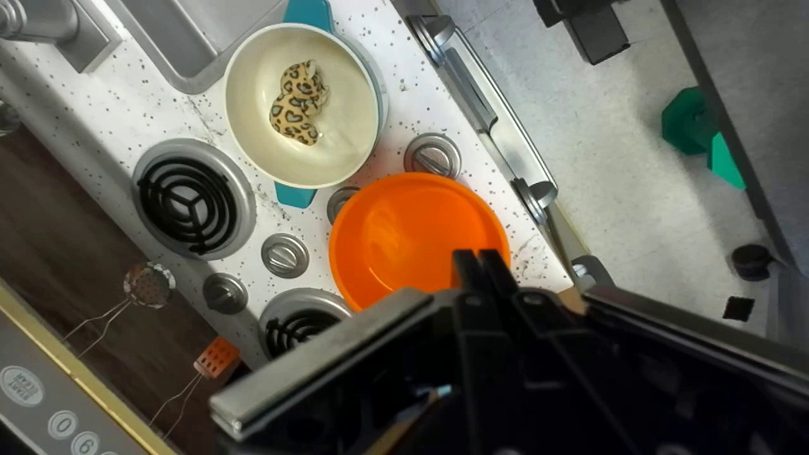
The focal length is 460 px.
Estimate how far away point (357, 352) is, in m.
0.103
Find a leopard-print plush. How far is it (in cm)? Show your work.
Pixel: (299, 103)
Edges: (291, 138), (309, 60)
Size in the image = √((309 - 291)² + (138 - 60)²) = 80 px
Actual size ≈ 6.3 cm
Depth = focal length · actual size / size in the image = 460 · 6.3 / 80 = 36.2 cm
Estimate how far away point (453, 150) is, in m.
0.426
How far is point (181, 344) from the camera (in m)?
0.525
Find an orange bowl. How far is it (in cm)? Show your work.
Pixel: (414, 217)
Edges: (329, 256), (492, 212)
Size in the image = √((492 - 329)² + (256 - 212)²) = 169 px
Actual size ≈ 15.5 cm
Depth = focal length · actual size / size in the image = 460 · 15.5 / 169 = 42.2 cm
